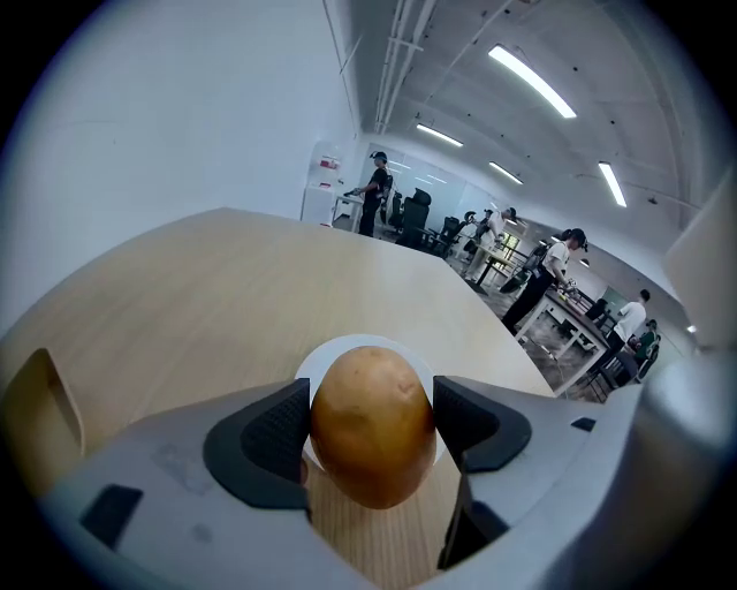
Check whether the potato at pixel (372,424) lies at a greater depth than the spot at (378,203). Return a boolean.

false

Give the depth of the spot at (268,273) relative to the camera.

I'd say 28.8 cm.

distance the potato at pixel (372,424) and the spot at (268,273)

~30.7 cm

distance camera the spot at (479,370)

Somewhere near 22.9 cm.

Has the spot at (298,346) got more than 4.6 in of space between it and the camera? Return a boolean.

true

